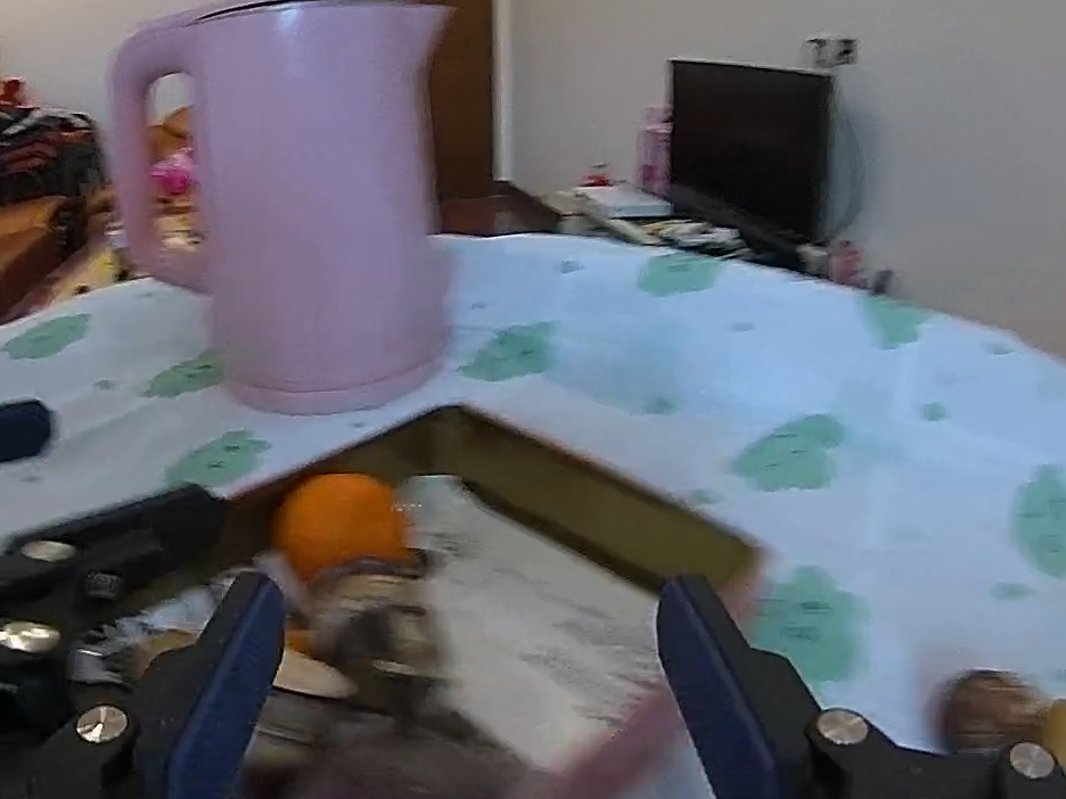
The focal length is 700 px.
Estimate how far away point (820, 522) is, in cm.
27.4
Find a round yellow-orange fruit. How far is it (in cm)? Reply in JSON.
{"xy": [335, 520], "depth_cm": 22.5}
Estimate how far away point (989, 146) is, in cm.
108.6
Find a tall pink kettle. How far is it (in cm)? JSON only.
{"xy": [322, 269], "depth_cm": 34.5}
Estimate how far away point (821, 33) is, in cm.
149.8
